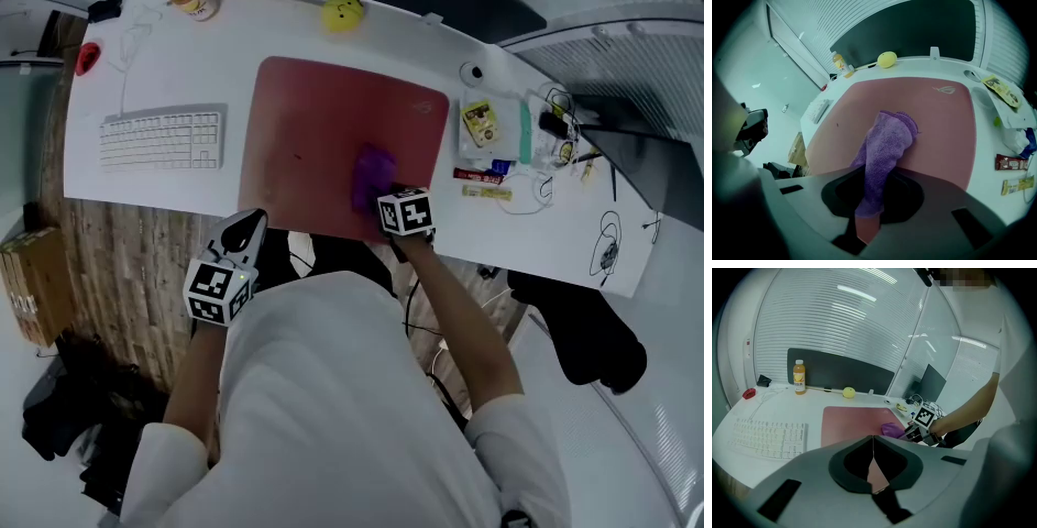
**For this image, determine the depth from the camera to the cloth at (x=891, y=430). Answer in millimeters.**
349 millimeters from the camera.

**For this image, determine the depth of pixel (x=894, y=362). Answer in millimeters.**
615 millimeters from the camera.

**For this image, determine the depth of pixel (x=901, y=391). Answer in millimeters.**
832 millimeters from the camera.

